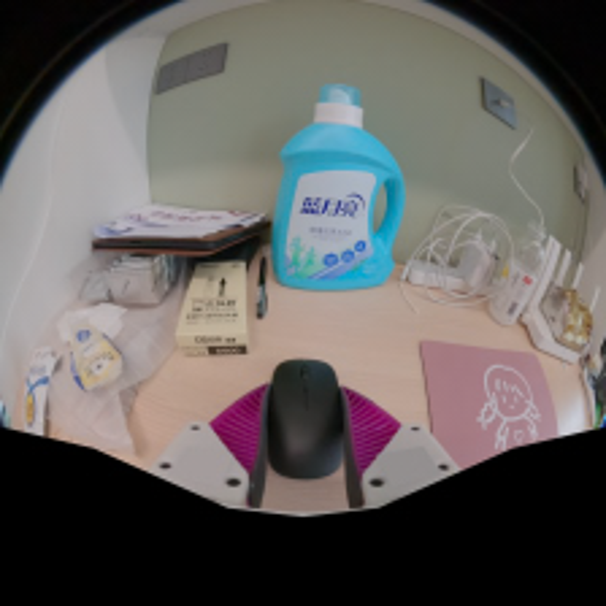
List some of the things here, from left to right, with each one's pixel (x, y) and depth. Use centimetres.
stack of papers: [147, 220], 33.7 cm
beige cardboard box: [215, 315], 23.1 cm
blue detergent bottle: [334, 169], 23.2 cm
white power strip: [423, 274], 35.1 cm
white cable: [445, 239], 36.4 cm

